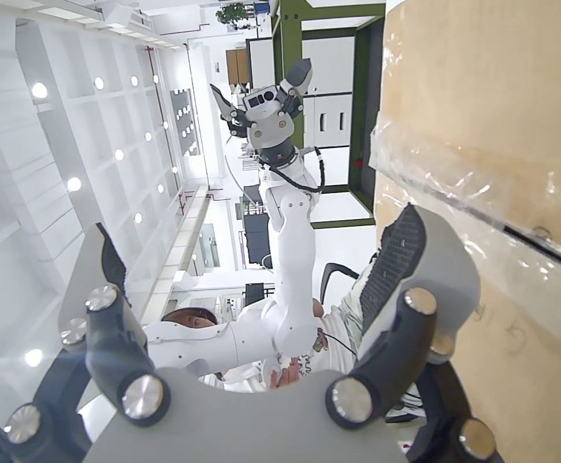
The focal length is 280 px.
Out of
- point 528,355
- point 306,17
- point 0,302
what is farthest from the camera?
point 0,302

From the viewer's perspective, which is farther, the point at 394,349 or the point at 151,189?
the point at 151,189

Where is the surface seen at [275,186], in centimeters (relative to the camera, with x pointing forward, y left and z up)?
(46.3, 1.0, 7.5)

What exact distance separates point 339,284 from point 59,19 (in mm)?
5881

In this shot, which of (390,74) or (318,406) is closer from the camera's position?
(318,406)

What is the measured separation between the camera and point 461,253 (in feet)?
0.261

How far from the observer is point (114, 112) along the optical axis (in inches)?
191.85

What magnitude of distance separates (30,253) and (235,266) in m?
3.596

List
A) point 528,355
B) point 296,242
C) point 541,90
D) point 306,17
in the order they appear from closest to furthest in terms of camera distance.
point 541,90
point 528,355
point 296,242
point 306,17

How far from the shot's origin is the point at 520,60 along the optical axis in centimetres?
10.0

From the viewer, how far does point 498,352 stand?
0.140 m

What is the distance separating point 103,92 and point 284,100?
229.35 inches

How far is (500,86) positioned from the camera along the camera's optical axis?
112mm

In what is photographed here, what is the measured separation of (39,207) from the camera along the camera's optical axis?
3.655 metres

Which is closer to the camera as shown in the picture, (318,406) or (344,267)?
(318,406)

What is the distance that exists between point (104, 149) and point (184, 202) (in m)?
2.298

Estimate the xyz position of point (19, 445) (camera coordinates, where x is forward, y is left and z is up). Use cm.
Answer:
(5.2, 5.5, -4.6)

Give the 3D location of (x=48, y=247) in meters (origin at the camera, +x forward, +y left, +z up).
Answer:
(3.765, 3.445, -0.259)

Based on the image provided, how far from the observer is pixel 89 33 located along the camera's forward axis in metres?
4.253

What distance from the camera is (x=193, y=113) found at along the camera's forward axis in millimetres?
5915

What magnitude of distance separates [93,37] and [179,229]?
414.2 centimetres

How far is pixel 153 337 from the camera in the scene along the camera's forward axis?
1.622 ft

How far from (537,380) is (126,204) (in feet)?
19.601
